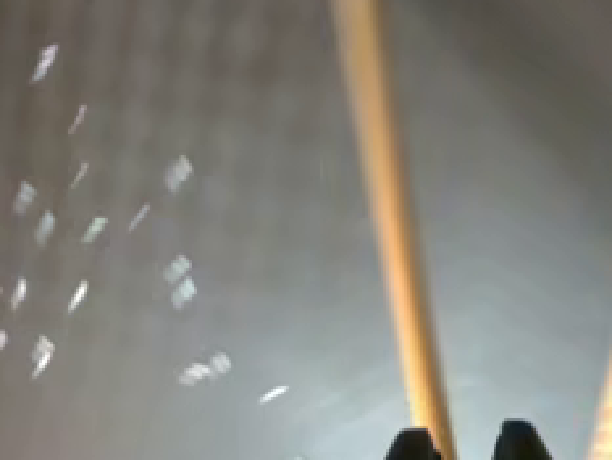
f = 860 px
please estimate depth for pixel (524, 392)
Give it in mm. Tell me briefly.
Answer:
Depth: 269 millimetres.
camera to pixel (85, 245) distance pls
Give it in mm. Tell me briefly.
Answer:
321 millimetres, roughly.
Camera-to-pixel (35, 337) range (mm)? Answer in a sentence.
Answer:
That's 336 millimetres.
depth from camera for pixel (400, 151)
Give it in mm. Tell me briefly.
Answer:
About 271 millimetres.
